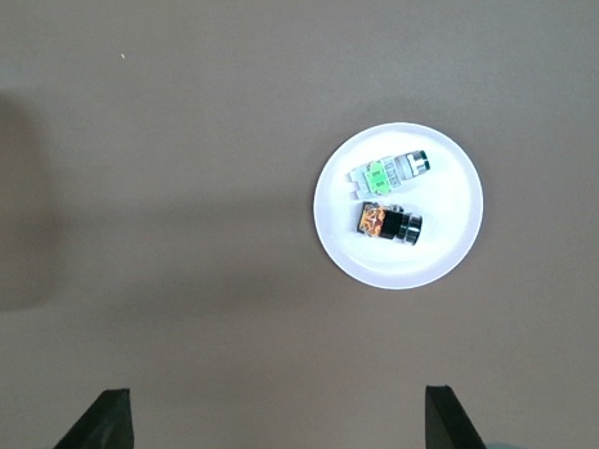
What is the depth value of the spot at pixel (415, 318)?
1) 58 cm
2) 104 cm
1
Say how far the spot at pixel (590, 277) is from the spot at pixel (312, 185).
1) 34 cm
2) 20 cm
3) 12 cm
1
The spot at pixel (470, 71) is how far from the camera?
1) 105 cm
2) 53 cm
2
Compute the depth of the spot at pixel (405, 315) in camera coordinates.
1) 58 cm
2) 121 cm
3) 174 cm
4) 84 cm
1
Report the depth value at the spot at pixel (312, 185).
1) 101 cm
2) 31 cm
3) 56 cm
3
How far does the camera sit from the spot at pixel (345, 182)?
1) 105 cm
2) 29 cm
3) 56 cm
3
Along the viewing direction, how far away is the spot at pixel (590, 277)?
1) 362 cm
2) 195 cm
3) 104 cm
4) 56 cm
4
